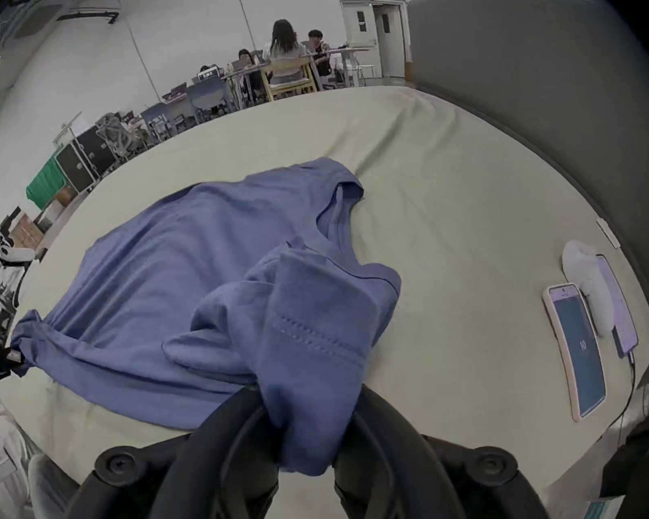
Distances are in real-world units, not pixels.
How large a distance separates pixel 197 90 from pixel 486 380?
3.239 meters

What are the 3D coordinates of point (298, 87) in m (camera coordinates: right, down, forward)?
(-0.261, -2.013, 2.221)

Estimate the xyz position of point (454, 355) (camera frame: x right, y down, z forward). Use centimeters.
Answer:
(11.7, 8.2, 17.3)

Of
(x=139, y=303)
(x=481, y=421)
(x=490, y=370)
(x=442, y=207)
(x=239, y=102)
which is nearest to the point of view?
(x=481, y=421)

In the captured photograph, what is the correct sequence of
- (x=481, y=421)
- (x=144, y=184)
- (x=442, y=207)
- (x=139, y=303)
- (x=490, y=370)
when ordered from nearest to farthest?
1. (x=481, y=421)
2. (x=490, y=370)
3. (x=139, y=303)
4. (x=442, y=207)
5. (x=144, y=184)

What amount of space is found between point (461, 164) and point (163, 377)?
0.554 meters

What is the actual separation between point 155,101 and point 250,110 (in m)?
5.612

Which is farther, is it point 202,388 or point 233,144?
point 233,144

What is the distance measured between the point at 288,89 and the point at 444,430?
9.821 ft

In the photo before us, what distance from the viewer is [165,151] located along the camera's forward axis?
32.51 inches

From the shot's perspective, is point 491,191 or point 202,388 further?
point 491,191

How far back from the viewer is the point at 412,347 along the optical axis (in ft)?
0.606

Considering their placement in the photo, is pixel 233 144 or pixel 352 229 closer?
pixel 352 229

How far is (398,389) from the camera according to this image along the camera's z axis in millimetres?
163

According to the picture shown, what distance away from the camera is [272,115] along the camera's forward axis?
0.768 meters

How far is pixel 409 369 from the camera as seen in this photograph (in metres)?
0.173

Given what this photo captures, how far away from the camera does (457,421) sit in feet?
0.446

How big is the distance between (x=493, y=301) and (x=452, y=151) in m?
0.352

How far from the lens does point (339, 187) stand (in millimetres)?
322

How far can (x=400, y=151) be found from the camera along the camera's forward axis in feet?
1.365

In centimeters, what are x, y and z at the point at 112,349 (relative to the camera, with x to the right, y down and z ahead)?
(-25.7, 10.4, 18.5)

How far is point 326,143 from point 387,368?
0.460 meters

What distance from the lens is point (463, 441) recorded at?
12.4 cm
